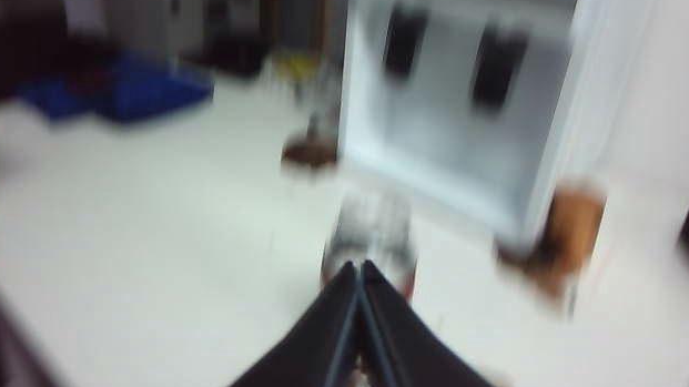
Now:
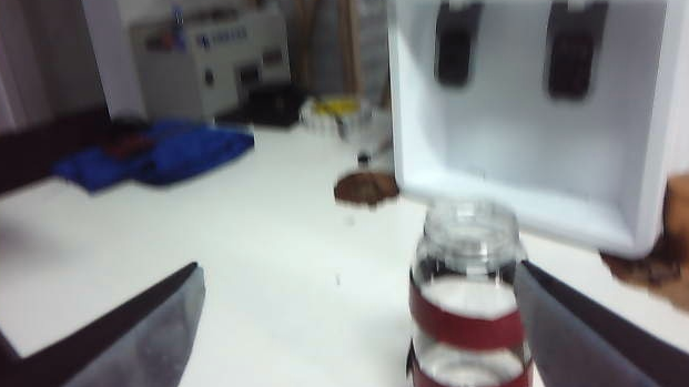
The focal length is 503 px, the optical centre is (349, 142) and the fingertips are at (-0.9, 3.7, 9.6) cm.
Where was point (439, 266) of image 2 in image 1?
[347, 242]
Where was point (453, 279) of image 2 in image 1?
[357, 253]
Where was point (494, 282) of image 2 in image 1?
[387, 259]
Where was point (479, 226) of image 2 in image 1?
[382, 214]
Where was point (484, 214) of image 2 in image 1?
[387, 205]
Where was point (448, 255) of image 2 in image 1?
[355, 234]
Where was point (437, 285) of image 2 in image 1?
[343, 258]
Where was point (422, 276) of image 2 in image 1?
[332, 251]
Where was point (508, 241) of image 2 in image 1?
[402, 229]
